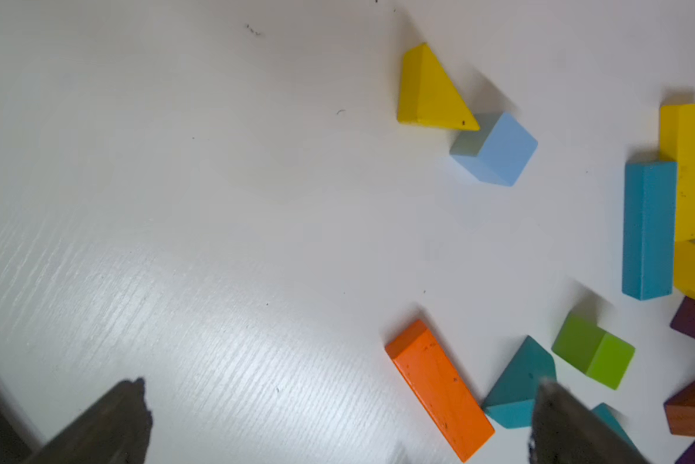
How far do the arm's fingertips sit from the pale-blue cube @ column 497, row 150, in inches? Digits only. 6.5
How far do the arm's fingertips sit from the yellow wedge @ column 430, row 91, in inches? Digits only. 6.1
